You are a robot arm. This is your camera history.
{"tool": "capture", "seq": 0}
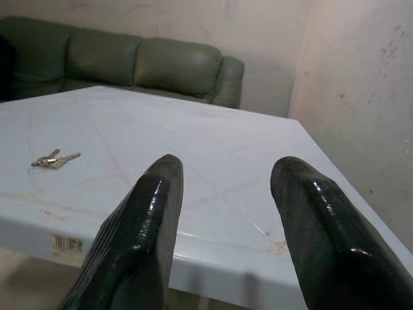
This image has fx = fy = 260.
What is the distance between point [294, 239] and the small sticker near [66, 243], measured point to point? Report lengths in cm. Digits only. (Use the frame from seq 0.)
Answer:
24
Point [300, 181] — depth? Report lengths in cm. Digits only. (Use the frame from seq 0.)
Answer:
8
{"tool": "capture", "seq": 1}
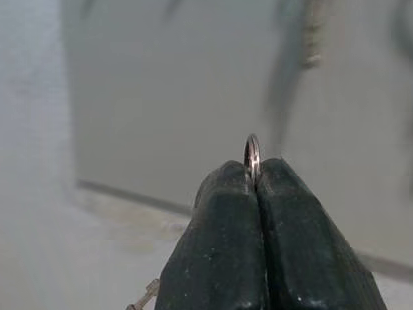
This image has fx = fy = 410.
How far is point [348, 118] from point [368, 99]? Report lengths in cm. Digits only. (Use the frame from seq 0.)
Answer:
9
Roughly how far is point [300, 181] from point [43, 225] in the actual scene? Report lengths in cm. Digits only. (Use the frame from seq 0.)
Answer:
26
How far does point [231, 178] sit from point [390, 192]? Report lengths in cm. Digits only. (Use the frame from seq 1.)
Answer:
13
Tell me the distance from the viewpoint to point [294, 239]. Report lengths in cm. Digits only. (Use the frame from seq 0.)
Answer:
8
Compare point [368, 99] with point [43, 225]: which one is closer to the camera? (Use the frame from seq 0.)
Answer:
point [43, 225]
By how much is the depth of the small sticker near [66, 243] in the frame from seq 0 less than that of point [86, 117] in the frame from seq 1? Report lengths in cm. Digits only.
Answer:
4
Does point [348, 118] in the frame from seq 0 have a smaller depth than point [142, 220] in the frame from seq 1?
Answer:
No.
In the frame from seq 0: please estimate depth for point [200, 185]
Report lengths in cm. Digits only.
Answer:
37
